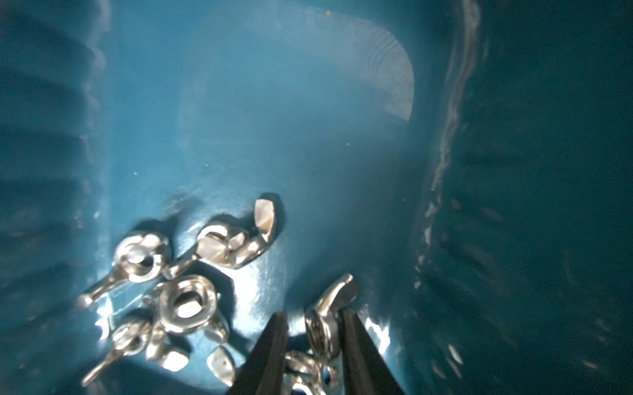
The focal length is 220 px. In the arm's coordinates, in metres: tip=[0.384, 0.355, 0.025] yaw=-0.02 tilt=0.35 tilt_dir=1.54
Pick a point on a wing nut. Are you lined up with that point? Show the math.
Wing nut: at (325, 325)
Spot straight below the gripper: (314, 324)
Offset right in the image ~ 0.004 m
Offset up in the image ~ 0.005 m
Image right, in the arm's axes = (cos(yaw), sin(yaw)) = (cos(-0.02), sin(-0.02)) = (1.000, -0.020)
Image up, in the arm's axes = (-sin(yaw), cos(yaw)) = (0.020, 1.000)
Move = offset right * image right + offset up * image up = 0.004 * (1.000, -0.020) + 0.005 * (0.020, 1.000) = (0.004, 0.005) m
Goal = tip + move = (0.384, 0.355) + (0.004, 0.005) = (0.388, 0.360) m
Distance to move = sqrt(0.004**2 + 0.005**2) = 0.006 m
Lined up (within 0.02 m)? 0.006 < 0.02, so yes
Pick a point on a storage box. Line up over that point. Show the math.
Storage box: at (274, 119)
Spot straight below the gripper: (314, 324)
Offset right in the image ~ -0.017 m
Offset up in the image ~ 0.080 m
Image right, in the arm's axes = (cos(yaw), sin(yaw)) = (cos(-0.02), sin(-0.02)) = (1.000, -0.020)
Image up, in the arm's axes = (-sin(yaw), cos(yaw)) = (0.020, 1.000)
Move = offset right * image right + offset up * image up = -0.017 * (1.000, -0.020) + 0.080 * (0.020, 1.000) = (-0.015, 0.080) m
Goal = tip + move = (0.384, 0.355) + (-0.015, 0.080) = (0.369, 0.435) m
Distance to move = sqrt((-0.015)**2 + 0.080**2) = 0.081 m
Lined up before the move (within 0.02 m)? 0.081 >= 0.02, so no
